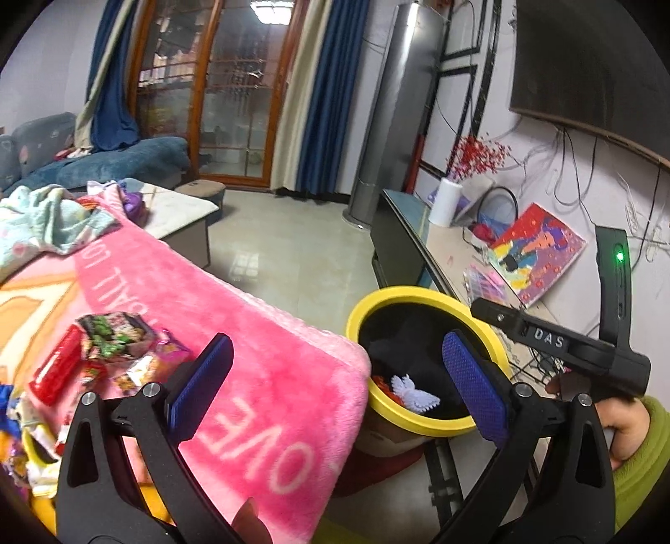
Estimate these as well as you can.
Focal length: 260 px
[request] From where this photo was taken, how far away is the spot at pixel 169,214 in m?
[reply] 0.71
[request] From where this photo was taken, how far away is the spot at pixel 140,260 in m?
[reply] 0.30
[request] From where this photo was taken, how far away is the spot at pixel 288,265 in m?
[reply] 1.34
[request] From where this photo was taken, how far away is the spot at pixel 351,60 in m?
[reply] 1.49
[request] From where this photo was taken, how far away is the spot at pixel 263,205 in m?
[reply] 1.94
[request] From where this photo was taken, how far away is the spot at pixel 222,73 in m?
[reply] 1.68
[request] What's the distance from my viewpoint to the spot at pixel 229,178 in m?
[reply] 2.16
